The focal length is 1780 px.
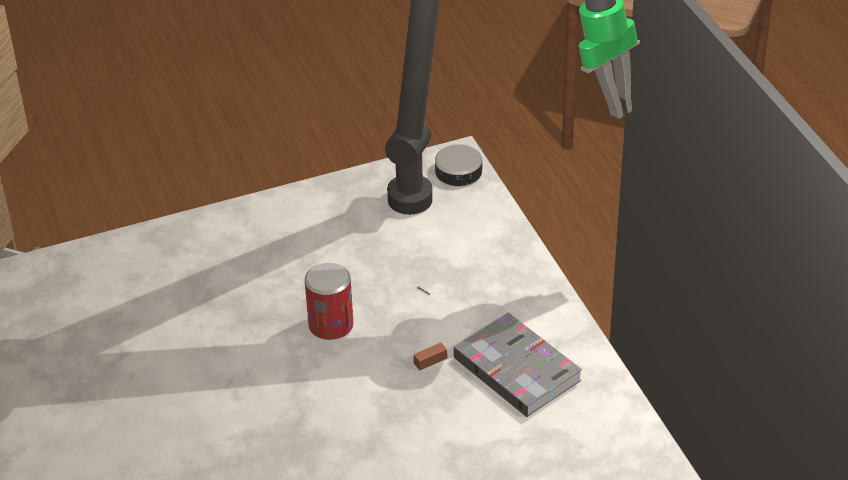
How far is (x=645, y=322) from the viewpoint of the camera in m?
3.602

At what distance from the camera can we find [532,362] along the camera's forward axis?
9.236 ft

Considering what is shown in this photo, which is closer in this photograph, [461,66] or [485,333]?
[485,333]

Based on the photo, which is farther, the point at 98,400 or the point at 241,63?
the point at 241,63

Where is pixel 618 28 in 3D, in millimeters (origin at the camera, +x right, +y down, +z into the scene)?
(299, -325, 2734)

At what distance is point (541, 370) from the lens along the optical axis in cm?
280.2

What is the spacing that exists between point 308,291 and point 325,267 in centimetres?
5.2

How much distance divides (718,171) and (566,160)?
130.2 centimetres

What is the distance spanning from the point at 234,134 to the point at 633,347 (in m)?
1.298

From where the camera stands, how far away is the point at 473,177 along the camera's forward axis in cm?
317.3

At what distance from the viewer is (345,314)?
2.870m

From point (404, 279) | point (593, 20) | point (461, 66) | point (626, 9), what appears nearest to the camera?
point (593, 20)

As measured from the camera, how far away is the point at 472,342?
2.851 m

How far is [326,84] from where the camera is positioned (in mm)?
4632

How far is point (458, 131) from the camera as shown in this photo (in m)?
4.474

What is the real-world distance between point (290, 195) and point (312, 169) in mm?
1207

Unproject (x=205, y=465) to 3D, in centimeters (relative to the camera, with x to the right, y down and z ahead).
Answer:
(-33.2, 34.3, 270.3)

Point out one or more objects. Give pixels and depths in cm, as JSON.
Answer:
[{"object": "can", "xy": [458, 165], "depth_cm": 316.9}, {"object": "block", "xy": [430, 356], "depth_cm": 283.6}]
